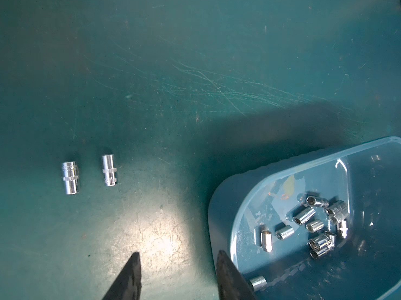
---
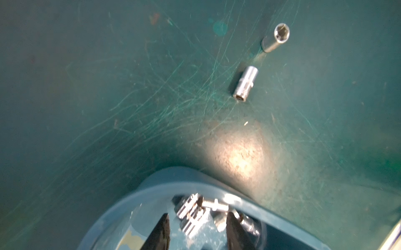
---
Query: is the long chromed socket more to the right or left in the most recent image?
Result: right
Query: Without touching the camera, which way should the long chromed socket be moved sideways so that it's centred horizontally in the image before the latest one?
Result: right
